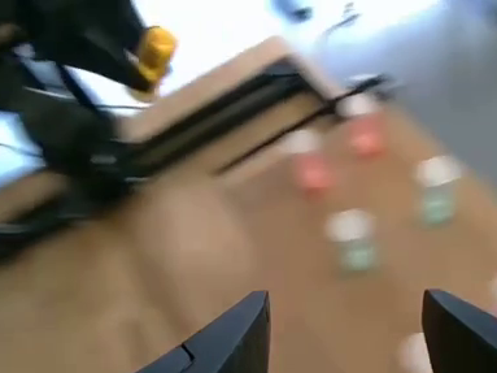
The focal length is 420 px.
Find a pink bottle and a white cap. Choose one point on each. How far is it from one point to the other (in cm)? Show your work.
Pink bottle: at (358, 108), depth ≈ 37.5 cm
White cap: at (439, 169), depth ≈ 31.9 cm
Difference across the image ≈ 8.4 cm
Depth difference = 37.5 - 31.9 = 5.6 cm
Distance = √(difference across the image² + depth difference²) = √(8.4² + 5.6²) = 10.1 cm
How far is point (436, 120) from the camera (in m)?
1.775
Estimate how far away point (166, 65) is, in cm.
33.5
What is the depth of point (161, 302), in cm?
55.7
